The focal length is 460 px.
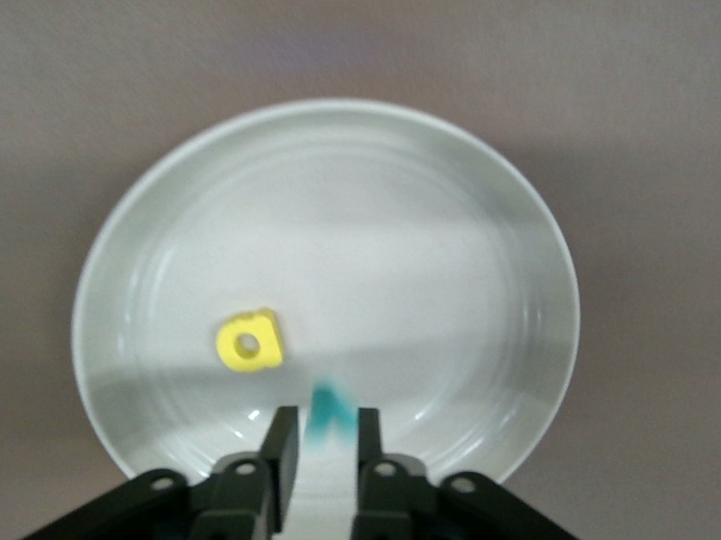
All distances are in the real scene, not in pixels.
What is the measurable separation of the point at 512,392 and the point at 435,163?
0.112m

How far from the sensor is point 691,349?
0.769 feet

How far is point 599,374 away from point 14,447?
27.8cm

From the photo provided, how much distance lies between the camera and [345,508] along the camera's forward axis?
8.76 inches

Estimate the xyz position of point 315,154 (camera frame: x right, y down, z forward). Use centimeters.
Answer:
(-1.7, -4.3, 17.1)

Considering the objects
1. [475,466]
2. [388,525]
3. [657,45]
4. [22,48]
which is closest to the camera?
[388,525]

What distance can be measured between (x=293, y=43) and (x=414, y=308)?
116mm

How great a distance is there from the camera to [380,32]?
6.71 inches

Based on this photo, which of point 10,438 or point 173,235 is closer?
point 173,235

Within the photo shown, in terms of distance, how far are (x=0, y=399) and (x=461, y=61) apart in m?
0.238

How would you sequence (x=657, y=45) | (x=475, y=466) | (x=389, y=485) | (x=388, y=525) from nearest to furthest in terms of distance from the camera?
(x=388, y=525), (x=389, y=485), (x=657, y=45), (x=475, y=466)

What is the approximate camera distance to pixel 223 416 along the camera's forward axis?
205 millimetres

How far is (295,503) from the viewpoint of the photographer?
0.219 meters

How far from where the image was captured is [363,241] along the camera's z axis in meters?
0.189

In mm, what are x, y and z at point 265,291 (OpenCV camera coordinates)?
(-39, 9, 191)

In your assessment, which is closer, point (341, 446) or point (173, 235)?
point (173, 235)

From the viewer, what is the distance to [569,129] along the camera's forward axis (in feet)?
0.626

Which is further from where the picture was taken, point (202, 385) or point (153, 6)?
point (202, 385)

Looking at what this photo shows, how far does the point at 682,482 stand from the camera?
262mm

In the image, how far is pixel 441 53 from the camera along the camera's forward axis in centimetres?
17.5

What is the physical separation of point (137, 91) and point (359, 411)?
13.9 cm

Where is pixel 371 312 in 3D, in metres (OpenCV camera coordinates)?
(0.005, 0.019, 0.200)

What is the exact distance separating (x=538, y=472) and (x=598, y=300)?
0.329 feet
